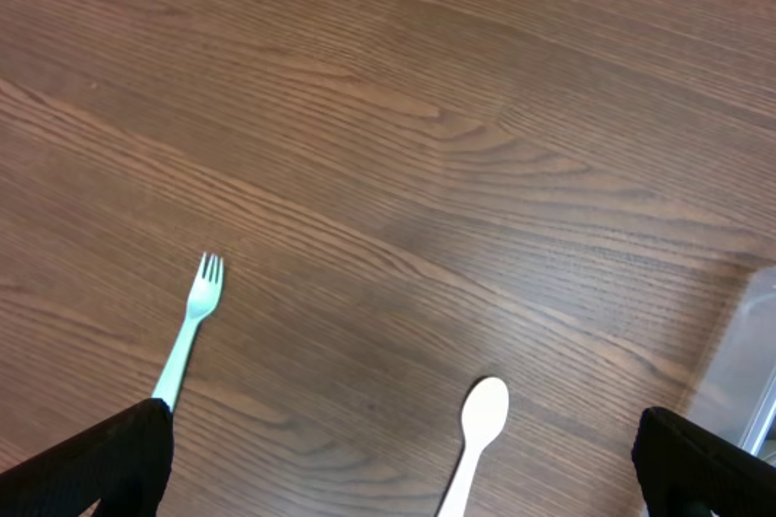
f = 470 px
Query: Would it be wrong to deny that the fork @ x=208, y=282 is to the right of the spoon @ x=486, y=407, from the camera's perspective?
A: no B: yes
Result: A: no
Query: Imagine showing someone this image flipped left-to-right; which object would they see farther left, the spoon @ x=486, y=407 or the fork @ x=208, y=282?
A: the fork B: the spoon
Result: B: the spoon
